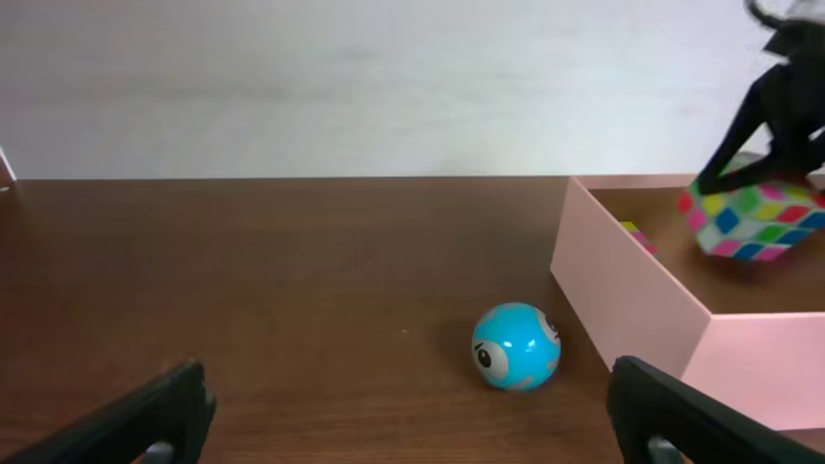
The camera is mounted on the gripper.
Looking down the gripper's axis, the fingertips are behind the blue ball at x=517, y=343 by 14 centimetres.
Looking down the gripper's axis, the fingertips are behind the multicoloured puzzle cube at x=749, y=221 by 18 centimetres.
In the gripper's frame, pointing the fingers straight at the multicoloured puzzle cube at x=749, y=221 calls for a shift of 22 centimetres right and 4 centimetres down.
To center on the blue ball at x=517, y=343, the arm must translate right.
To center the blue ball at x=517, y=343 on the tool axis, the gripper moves 7 centimetres right and 11 centimetres down.
